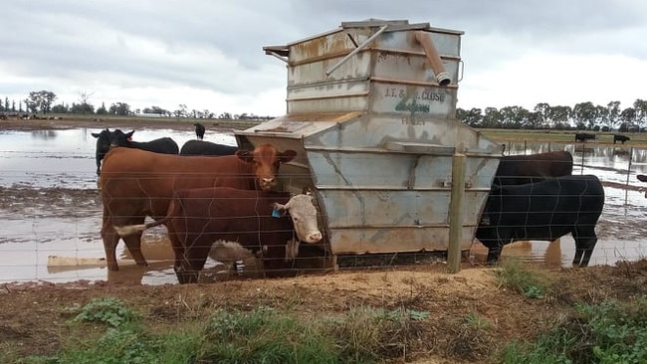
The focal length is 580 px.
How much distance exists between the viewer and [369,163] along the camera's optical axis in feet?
24.6

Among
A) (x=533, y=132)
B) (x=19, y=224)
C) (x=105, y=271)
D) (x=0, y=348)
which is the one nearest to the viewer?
(x=0, y=348)

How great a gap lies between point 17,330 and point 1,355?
58cm

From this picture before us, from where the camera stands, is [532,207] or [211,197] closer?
[211,197]

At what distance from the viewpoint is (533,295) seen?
19.3 ft

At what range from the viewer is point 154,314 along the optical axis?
4953 mm

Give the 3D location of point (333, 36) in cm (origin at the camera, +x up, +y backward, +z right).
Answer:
(205, -820, 15)

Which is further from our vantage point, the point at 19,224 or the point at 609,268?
the point at 19,224

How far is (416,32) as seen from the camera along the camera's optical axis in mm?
7539

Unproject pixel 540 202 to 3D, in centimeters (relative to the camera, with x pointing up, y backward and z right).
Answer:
(-32, -924, 344)

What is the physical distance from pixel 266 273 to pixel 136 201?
244cm

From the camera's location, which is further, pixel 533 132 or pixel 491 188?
pixel 533 132

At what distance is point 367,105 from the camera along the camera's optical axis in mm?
7492

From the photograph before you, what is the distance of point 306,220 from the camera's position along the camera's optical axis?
7.15 metres

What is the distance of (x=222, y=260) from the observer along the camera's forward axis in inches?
294

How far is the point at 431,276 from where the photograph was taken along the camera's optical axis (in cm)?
656

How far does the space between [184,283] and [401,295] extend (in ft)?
8.41

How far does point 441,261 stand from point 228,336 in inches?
177

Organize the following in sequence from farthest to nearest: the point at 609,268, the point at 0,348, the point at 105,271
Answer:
the point at 105,271, the point at 609,268, the point at 0,348

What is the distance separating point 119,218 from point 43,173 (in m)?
11.5

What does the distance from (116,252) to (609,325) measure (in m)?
7.79

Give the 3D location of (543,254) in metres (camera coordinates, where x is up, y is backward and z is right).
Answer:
(-1.31, -10.57, 3.99)

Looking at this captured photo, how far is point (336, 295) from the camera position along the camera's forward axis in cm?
570
